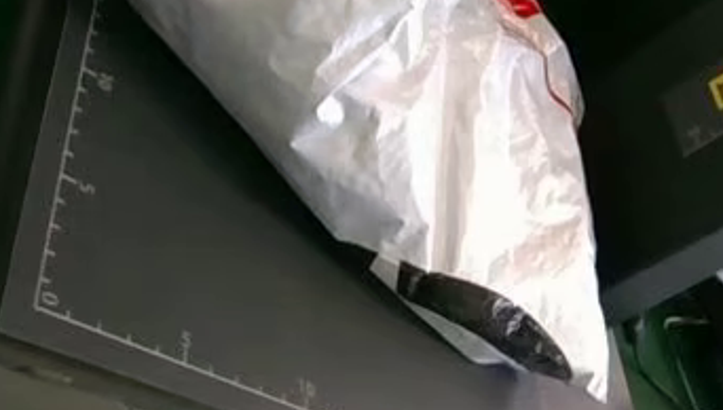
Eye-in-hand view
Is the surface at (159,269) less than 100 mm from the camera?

no

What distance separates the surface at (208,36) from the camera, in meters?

~0.318 m

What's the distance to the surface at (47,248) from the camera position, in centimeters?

~27.5 cm

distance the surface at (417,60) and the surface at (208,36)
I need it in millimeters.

~78 mm

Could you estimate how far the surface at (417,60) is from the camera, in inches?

~13.6 in

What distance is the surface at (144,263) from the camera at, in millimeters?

~299 mm

